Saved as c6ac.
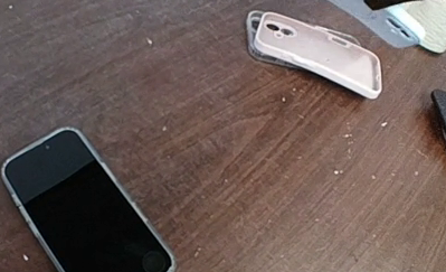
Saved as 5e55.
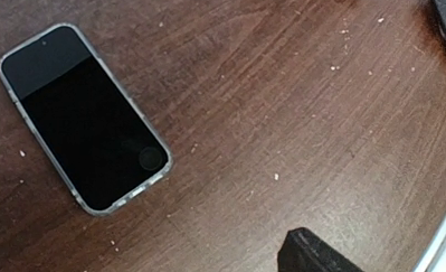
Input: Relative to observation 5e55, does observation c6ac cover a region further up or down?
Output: up
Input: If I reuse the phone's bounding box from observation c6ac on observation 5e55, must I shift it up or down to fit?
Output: up
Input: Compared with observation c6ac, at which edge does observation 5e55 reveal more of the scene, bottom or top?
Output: bottom
